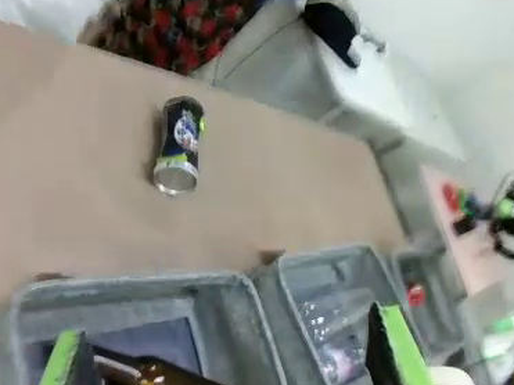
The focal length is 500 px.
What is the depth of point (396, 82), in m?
2.187
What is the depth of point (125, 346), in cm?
48.1
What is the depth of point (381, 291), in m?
0.781
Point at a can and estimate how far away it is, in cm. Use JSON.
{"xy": [176, 169], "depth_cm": 59.6}
